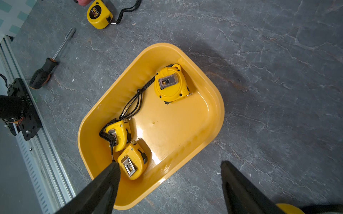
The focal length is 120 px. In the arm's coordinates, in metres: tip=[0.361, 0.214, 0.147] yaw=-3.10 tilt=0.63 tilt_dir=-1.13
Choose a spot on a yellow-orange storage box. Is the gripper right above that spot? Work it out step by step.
Yellow-orange storage box: pixel (176, 125)
Going straight down, the gripper lands at: (189, 142)
Gap right in the image ≈ -0.025 m
Gap up in the image ≈ 0.025 m
Image right, in the arm's axes = (cos(yaw), sin(yaw)) = (cos(-3.10), sin(-3.10)) = (-0.999, -0.042)
Image up, in the arm's axes = (-sin(yaw), cos(yaw)) = (0.042, -0.999)
Move = gap right × image right + gap up × image up = -0.025 × (-0.999, -0.042) + 0.025 × (0.042, -0.999) = (0.026, -0.024) m
Target = tip + move = (0.361, 0.214) + (0.026, -0.024) = (0.387, 0.190) m
Distance to move = √(0.026² + (-0.024)²) = 0.035 m
Lined up (within 0.02 m)? 0.035 ≥ 0.02, so no
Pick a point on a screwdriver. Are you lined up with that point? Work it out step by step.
Screwdriver: pixel (48, 68)
Going straight down, the gripper lands at: (189, 142)
Gap right in the image ≈ -0.391 m
Gap up in the image ≈ 0.165 m
Image right, in the arm's axes = (cos(yaw), sin(yaw)) = (cos(-3.10), sin(-3.10)) = (-0.999, -0.042)
Image up, in the arm's axes = (-sin(yaw), cos(yaw)) = (0.042, -0.999)
Move = gap right × image right + gap up × image up = -0.391 × (-0.999, -0.042) + 0.165 × (0.042, -0.999) = (0.398, -0.148) m
Target = tip + move = (0.361, 0.214) + (0.398, -0.148) = (0.759, 0.066) m
Distance to move = √(0.398² + (-0.148)²) = 0.425 m
Lined up (within 0.02 m)? 0.425 ≥ 0.02, so no
